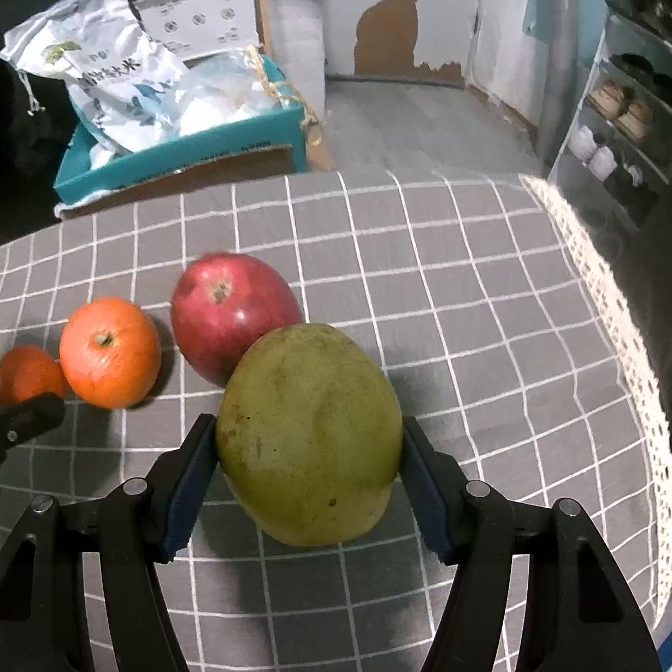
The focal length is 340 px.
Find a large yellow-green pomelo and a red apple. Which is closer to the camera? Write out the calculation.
Large yellow-green pomelo: pixel (309, 421), depth ≈ 9.0 cm
Red apple: pixel (227, 300), depth ≈ 15.1 cm
Depths: 9.0 < 15.1
Answer: large yellow-green pomelo
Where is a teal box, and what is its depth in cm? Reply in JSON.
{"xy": [279, 128], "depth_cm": 37.0}
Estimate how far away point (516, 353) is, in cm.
18.2
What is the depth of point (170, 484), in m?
0.08
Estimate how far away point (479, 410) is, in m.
0.17
